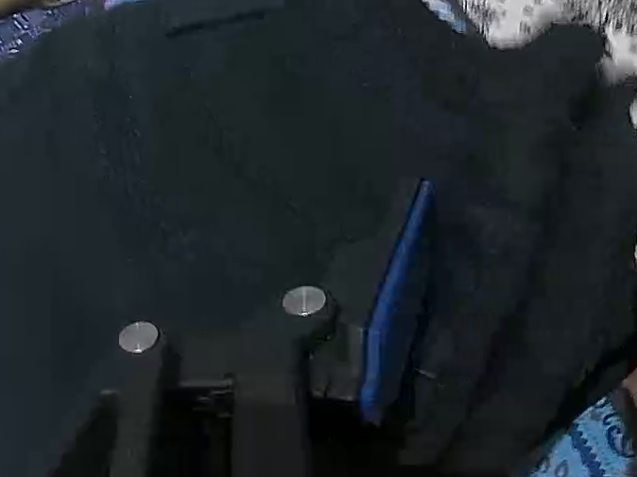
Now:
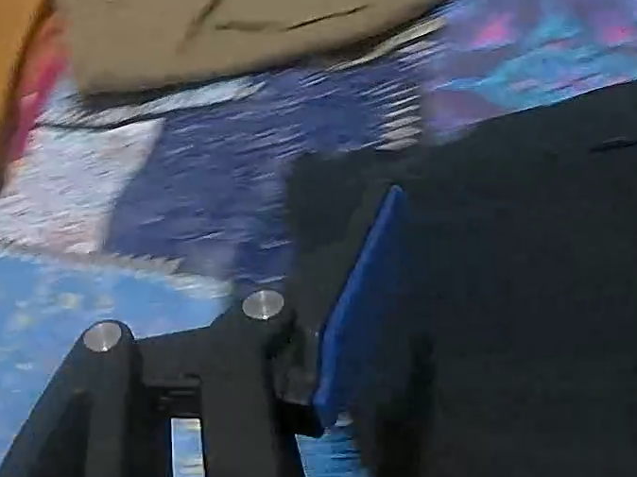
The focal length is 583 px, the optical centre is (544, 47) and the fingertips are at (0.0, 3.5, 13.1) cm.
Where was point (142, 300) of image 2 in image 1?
out of view
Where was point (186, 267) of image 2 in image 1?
out of view
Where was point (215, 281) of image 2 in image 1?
out of view
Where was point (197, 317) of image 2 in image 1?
out of view
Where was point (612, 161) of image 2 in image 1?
[191, 44]
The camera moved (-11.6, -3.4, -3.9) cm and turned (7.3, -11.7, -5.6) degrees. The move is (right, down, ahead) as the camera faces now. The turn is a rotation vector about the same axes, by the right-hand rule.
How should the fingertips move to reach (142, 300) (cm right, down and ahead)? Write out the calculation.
Match in image 1: out of view, so can't triangulate
Estimated depth ≈ 22.8 cm
Right of the camera ≈ -20.9 cm
Down from the camera ≈ 13.2 cm
From the fingertips = (right, down, depth) − fingertips = (-20.9, 13.2, 22.8) − (0.0, 3.5, 13.1) = (-20.9, 9.7, 9.7) cm
Between the fingers? no
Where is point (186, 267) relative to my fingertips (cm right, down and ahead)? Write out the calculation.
Match in image 1: out of view, so can't triangulate
Estimated depth ≈ 25.1 cm
Right of the camera ≈ -19.0 cm
Down from the camera ≈ 11.7 cm
From the fingertips = (right, down, depth) − fingertips = (-19.0, 11.7, 25.1) − (0.0, 3.5, 13.1) = (-19.0, 8.2, 12.0) cm
Between the fingers? no
